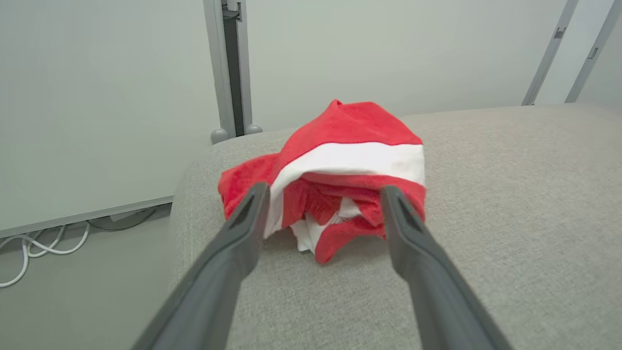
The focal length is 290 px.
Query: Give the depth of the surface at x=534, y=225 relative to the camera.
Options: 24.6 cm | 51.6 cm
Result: 24.6 cm
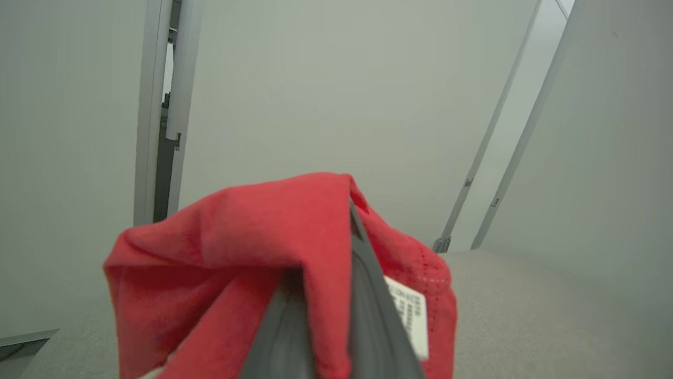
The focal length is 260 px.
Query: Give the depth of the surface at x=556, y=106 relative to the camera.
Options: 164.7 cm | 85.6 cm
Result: 85.6 cm
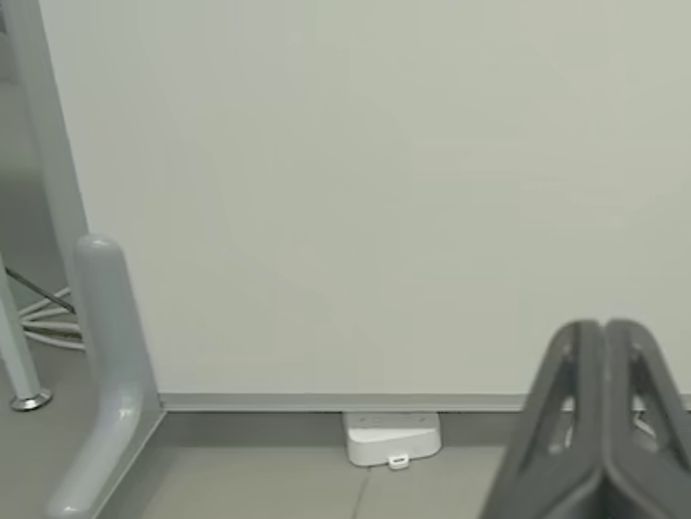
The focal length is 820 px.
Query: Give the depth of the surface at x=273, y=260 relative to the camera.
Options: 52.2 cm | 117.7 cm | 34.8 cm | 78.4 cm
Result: 78.4 cm
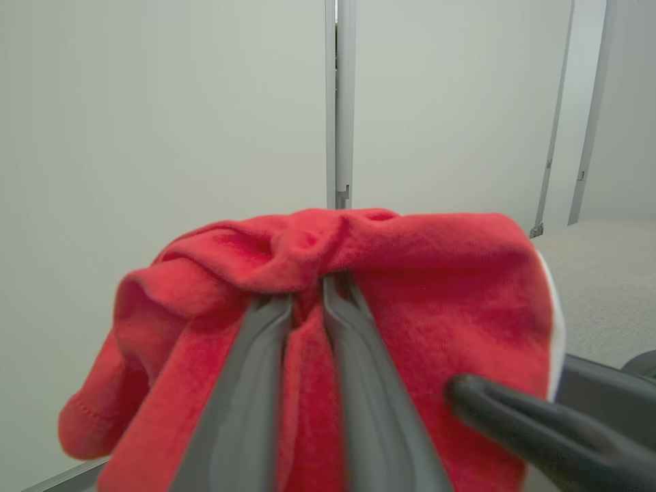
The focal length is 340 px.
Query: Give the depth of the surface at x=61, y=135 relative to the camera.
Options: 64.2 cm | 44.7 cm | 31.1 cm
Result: 44.7 cm
